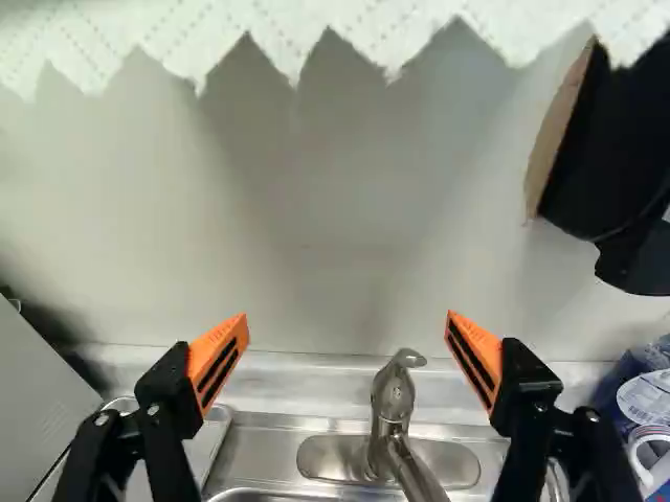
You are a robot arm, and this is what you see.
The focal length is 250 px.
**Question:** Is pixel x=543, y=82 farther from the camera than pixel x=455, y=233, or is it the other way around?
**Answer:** pixel x=455, y=233

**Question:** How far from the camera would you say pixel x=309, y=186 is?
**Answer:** roughly 264 mm

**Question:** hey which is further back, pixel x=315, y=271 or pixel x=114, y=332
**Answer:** pixel x=114, y=332

